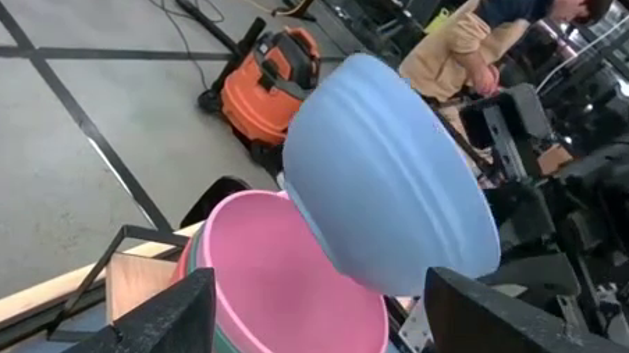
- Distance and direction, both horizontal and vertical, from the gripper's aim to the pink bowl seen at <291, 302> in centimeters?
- left by 0.4cm, then down by 11.9cm
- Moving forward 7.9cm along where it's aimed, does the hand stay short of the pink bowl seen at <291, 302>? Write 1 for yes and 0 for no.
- 1
